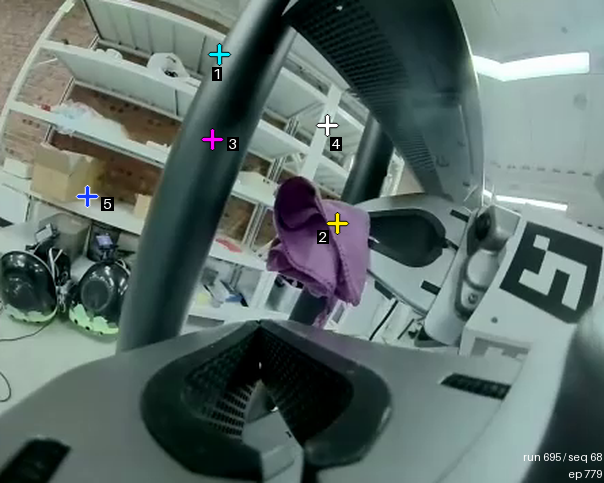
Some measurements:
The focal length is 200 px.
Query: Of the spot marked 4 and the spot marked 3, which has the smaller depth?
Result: the spot marked 3
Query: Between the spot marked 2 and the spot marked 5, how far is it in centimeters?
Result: roughly 138.7 cm
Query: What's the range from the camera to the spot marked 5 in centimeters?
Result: roughly 75.8 cm
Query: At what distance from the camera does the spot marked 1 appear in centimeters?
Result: roughly 10.2 cm
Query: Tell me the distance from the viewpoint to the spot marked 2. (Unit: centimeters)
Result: roughly 14.8 cm
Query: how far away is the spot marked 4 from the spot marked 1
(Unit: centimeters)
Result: roughly 143.4 cm
